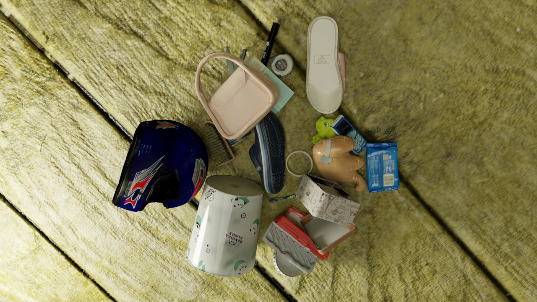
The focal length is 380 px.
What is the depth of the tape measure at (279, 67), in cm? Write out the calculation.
Edge pixels: (271, 69), (293, 60)
Real size ≈ 6.7 cm
Size in the image = √((293 − 271)² + (69 − 60)²) = 24 px
Distance from the camera = focal length × real size ÷ size in the image = 380 × 6.7 ÷ 24 = 106.1 cm
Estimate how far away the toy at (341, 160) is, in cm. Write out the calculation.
Edge pixels: (314, 145), (364, 189)
Real size ≈ 19.9 cm
Size in the image = √((364 − 314)² + (189 − 145)²) = 67 px
Distance from the camera = focal length × real size ÷ size in the image = 380 × 19.9 ÷ 67 = 112.9 cm
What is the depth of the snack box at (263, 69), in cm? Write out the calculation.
Edge pixels: (245, 59), (289, 100)
Real size ≈ 17.5 cm
Size in the image = √((289 − 245)² + (100 − 59)²) = 60 px
Distance from the camera = focal length × real size ÷ size in the image = 380 × 17.5 ÷ 60 = 110.8 cm
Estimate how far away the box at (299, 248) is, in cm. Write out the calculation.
Edge pixels: (276, 218), (326, 259)
Real size ≈ 20.5 cm
Size in the image = √((326 − 276)² + (259 − 218)²) = 65 px
Distance from the camera = focal length × real size ÷ size in the image = 380 × 20.5 ÷ 65 = 119.8 cm
